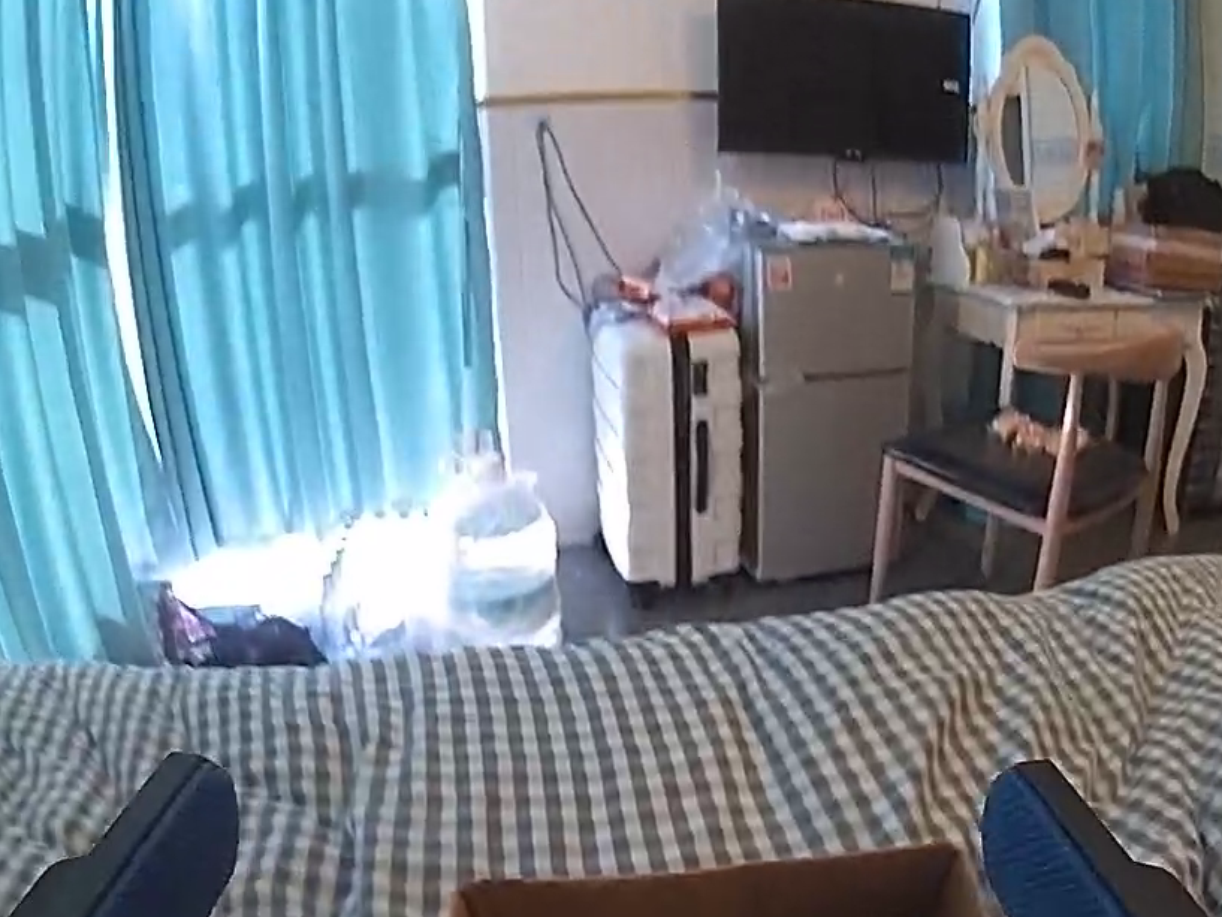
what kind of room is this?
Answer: It looks like a bedroom, seen from over a bed.
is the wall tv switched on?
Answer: No, its screen is dark.
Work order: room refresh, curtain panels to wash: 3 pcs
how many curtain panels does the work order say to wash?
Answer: 3 pcs
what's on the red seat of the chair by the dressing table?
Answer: The seat is black, not red, and there's a crumpled peach-coloured item on it.
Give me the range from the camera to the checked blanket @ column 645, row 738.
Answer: Approximately 60 cm.
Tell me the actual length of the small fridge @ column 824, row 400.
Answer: Approximately 80 cm.
